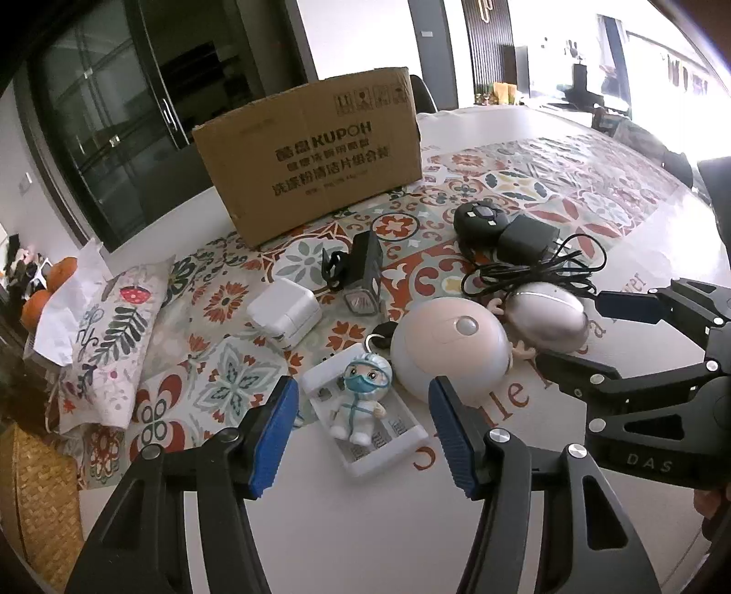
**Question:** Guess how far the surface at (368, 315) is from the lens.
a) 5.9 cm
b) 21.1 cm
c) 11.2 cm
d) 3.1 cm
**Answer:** b) 21.1 cm

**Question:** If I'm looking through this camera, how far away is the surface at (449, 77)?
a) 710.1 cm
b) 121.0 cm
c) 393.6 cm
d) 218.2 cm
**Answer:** d) 218.2 cm

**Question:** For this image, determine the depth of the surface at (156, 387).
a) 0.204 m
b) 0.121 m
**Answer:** a) 0.204 m

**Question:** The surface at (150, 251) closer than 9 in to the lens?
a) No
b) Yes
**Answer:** a) No

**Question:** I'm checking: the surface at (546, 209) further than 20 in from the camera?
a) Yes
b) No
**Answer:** b) No

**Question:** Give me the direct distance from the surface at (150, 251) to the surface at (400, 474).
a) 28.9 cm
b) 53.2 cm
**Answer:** b) 53.2 cm

